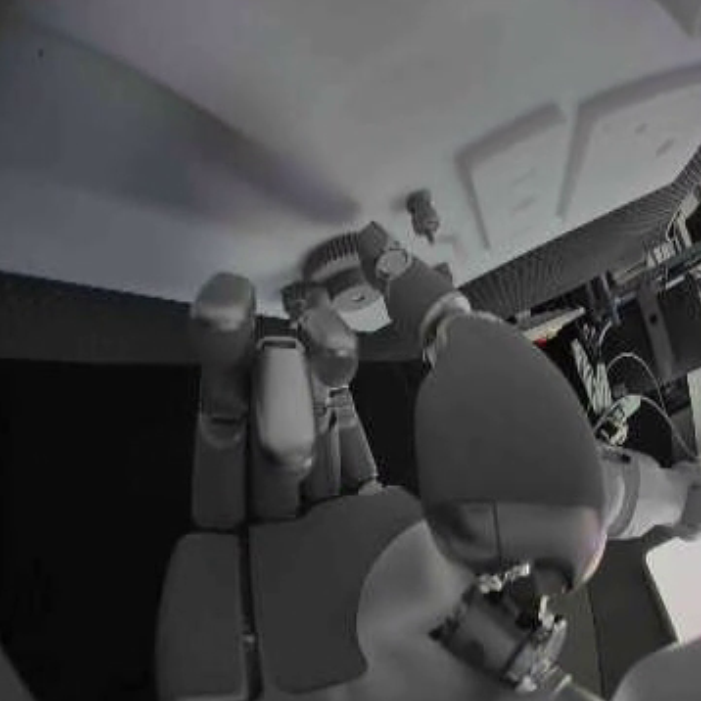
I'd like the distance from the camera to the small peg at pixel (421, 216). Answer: About 0.116 meters
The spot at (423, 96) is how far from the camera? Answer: About 0.070 meters
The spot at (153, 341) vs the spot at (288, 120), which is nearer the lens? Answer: The spot at (288, 120)
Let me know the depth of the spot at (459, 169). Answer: About 0.106 meters
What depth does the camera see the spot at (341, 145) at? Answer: About 0.086 meters
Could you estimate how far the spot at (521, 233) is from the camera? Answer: About 0.172 meters
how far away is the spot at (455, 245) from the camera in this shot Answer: About 0.178 meters
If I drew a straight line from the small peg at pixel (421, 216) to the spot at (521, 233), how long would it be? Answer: About 0.117 meters
